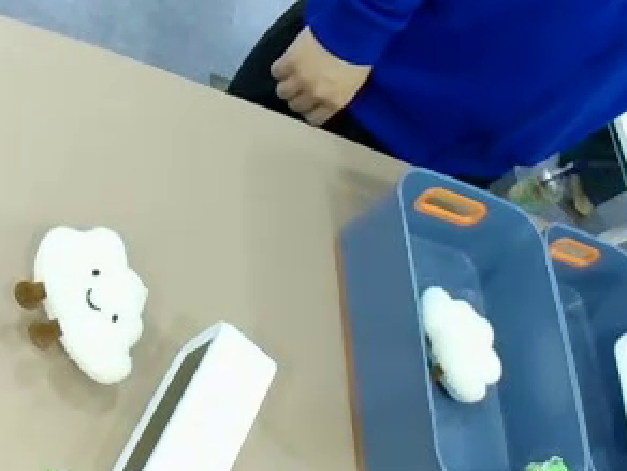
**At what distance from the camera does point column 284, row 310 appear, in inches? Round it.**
Looks like 25 in.

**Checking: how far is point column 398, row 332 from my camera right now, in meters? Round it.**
Estimated at 0.60 m.

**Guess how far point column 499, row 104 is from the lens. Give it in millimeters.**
That's 819 mm.

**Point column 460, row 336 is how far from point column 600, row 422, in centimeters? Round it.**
About 28 cm, straight-line.

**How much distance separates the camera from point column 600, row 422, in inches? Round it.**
Its depth is about 33 in.

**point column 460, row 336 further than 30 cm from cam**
Yep.

